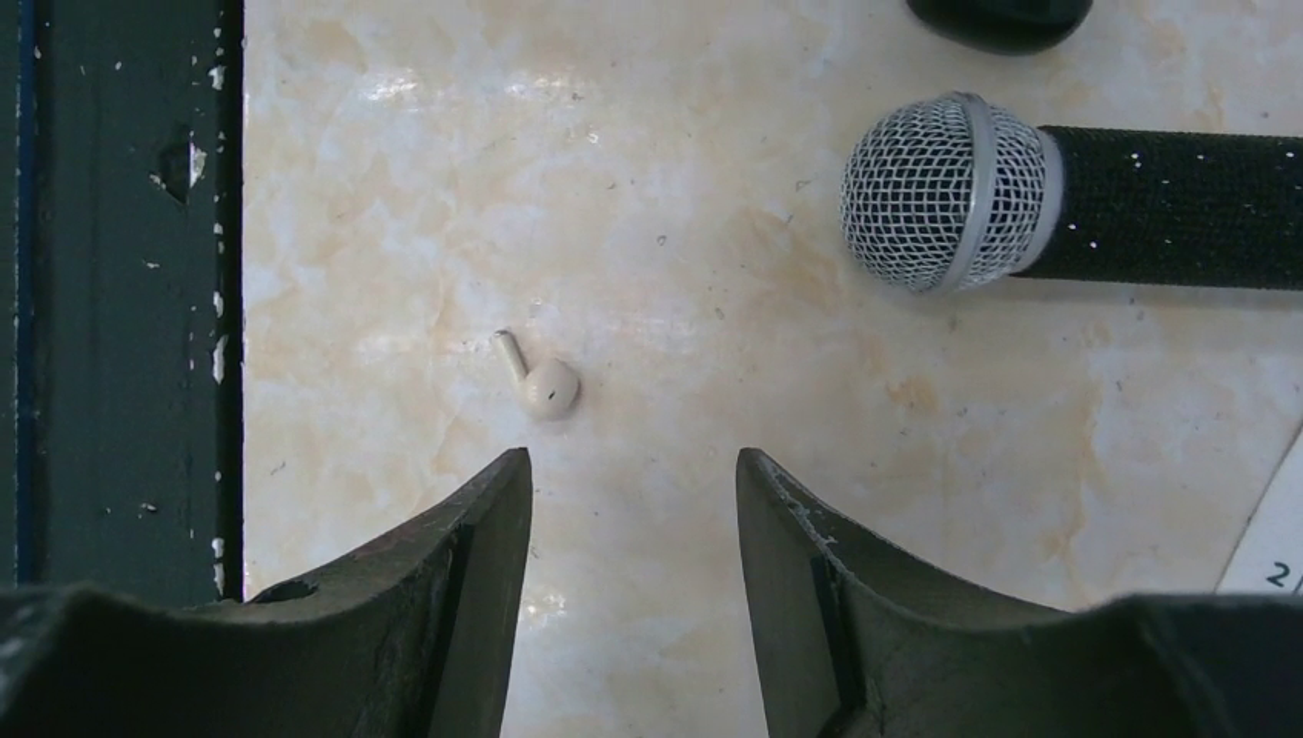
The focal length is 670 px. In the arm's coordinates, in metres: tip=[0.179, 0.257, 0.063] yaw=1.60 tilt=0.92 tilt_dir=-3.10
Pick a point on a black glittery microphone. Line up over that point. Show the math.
Black glittery microphone: pixel (984, 199)
Spot straight below the gripper: (640, 450)
Offset right in the image ≈ 0.080 m
Offset up in the image ≈ 0.061 m
Image right, in the arm's axes = (cos(yaw), sin(yaw)) = (cos(1.60), sin(1.60)) = (-0.029, 1.000)
Image up, in the arm's axes = (-sin(yaw), cos(yaw)) = (-1.000, -0.029)
Move = offset right · image right + offset up · image up = 0.080 · (-0.029, 1.000) + 0.061 · (-1.000, -0.029) = (-0.063, 0.078) m
Goal = tip + move = (0.179, 0.257) + (-0.063, 0.078) = (0.116, 0.335) m
Length of the move = √((-0.063)² + 0.078²) = 0.100 m
Lined up already (within 0.02 m)? 0.100 ≥ 0.02, so no
